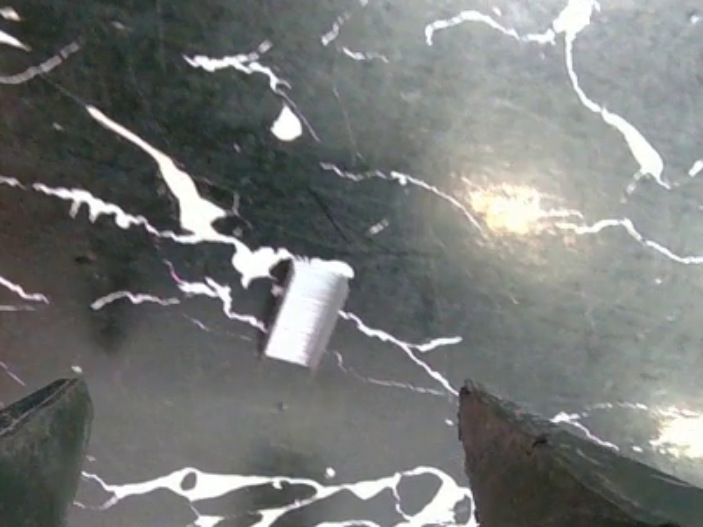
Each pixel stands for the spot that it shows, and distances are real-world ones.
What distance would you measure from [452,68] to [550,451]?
7.5 centimetres

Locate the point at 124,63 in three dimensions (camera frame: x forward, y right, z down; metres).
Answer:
(0.129, -0.044, -0.038)

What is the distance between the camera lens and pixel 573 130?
0.146m

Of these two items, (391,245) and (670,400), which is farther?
(670,400)

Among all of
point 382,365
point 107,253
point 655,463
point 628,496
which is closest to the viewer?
point 628,496

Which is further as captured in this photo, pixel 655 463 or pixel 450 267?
pixel 655 463

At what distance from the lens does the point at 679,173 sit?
15.3 centimetres

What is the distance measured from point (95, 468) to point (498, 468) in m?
0.105

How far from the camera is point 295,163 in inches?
5.58

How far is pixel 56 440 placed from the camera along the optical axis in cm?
12.2

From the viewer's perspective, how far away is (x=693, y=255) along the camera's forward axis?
162mm

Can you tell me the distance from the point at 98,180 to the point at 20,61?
0.087 ft

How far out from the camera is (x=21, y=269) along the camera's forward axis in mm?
144

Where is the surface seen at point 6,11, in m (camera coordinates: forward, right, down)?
(0.123, -0.064, -0.047)

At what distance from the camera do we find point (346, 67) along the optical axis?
0.135m

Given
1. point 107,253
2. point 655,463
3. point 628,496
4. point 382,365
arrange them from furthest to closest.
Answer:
point 655,463 → point 382,365 → point 107,253 → point 628,496

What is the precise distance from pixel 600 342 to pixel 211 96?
0.354 feet

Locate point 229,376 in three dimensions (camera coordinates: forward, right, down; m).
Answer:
(0.162, -0.030, 0.027)

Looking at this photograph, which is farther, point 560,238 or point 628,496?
point 560,238

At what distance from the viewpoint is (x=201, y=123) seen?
5.35 inches

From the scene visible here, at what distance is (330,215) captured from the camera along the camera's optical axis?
5.81 inches

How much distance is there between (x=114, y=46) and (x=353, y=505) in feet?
0.426

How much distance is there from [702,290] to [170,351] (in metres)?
0.125
